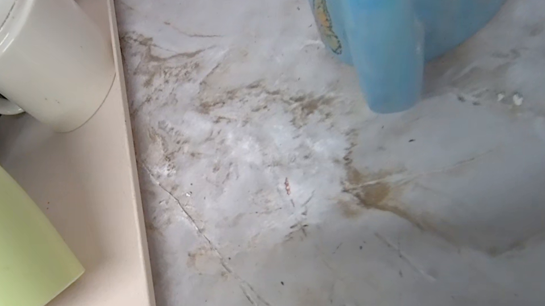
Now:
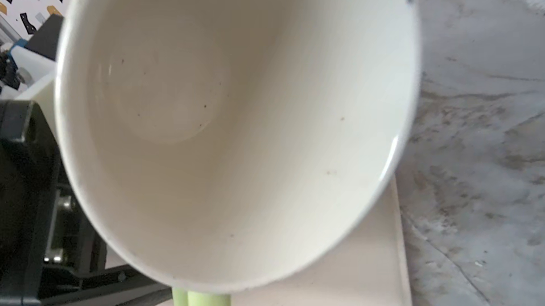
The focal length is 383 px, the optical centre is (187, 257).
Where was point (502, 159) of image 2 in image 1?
[198, 107]
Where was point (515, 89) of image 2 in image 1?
[204, 45]
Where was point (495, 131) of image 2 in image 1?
[194, 84]
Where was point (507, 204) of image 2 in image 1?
[201, 143]
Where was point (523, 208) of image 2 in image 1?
[209, 144]
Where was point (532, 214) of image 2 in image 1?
[215, 148]
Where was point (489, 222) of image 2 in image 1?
[192, 160]
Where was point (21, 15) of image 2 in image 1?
out of view
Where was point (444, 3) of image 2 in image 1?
out of view
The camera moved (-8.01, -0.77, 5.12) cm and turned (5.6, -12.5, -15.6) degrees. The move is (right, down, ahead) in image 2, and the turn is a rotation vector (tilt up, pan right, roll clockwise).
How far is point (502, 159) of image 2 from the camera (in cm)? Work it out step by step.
Match in image 1: (198, 107)
Lens distortion: small, but non-square pixels can throw off triangulation
Depth ≈ 19.6 cm
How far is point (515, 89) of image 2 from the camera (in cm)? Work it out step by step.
Match in image 1: (204, 45)
Lens distortion: small, but non-square pixels can throw off triangulation
Depth ≈ 21.1 cm
